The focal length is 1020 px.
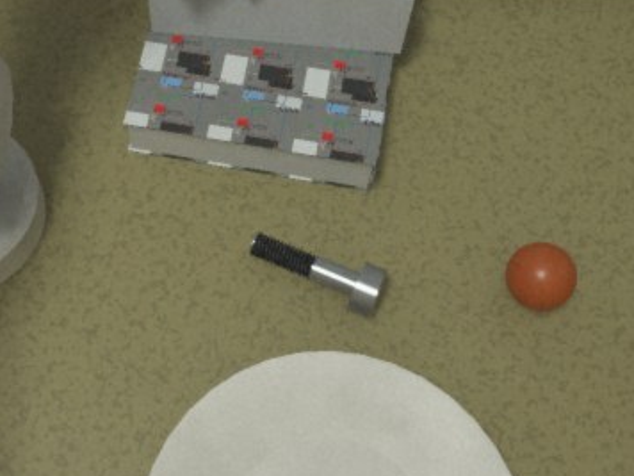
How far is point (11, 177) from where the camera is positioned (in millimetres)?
585

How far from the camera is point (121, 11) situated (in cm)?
67.9

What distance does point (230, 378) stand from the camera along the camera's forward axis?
1.834ft

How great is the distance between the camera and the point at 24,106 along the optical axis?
644mm

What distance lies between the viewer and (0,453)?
21.88 inches

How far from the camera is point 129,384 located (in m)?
0.58

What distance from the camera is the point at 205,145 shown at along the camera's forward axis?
619 mm

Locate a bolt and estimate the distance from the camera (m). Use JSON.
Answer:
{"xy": [325, 273], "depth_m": 0.590}

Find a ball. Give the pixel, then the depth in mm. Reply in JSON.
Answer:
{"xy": [540, 277], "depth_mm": 583}

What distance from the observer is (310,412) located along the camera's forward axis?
22.45 inches
